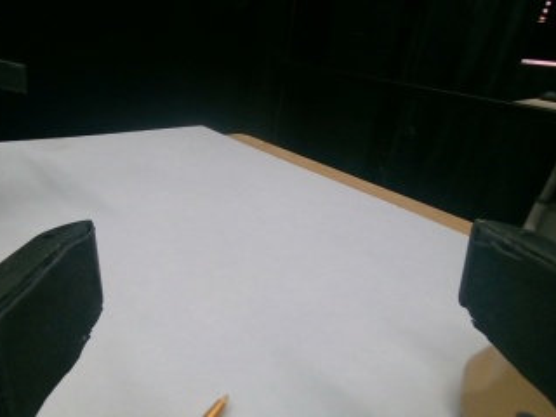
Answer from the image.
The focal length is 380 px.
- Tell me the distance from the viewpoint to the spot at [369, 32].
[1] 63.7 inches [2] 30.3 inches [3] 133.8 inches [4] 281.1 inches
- 1
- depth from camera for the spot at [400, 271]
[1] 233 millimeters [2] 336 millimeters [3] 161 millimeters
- 2
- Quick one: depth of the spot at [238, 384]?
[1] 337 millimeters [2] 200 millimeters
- 2
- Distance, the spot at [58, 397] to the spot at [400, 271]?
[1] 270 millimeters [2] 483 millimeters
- 1
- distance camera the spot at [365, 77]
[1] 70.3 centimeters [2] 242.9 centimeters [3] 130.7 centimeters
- 3
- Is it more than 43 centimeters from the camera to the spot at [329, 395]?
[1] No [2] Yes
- 1
